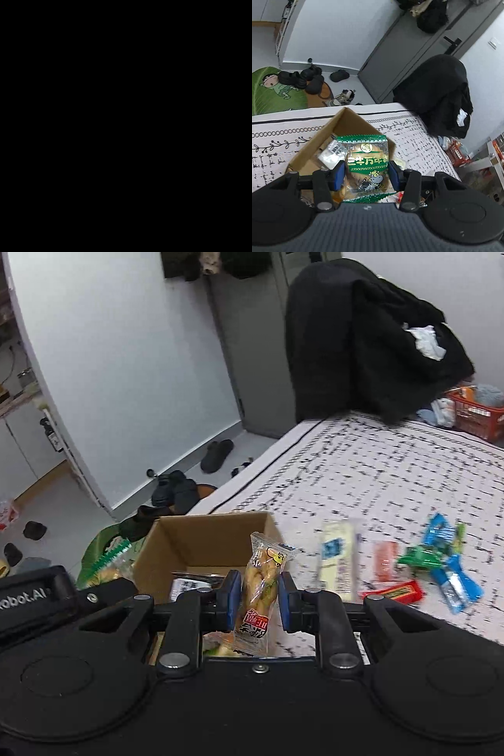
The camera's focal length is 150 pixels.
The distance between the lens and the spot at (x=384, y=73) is 144 centimetres.
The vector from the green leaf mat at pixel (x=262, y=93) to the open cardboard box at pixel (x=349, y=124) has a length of 87 centimetres.
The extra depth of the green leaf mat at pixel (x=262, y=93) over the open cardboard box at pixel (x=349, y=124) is 40 centimetres.
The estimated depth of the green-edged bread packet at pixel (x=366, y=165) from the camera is 14 centimetres.
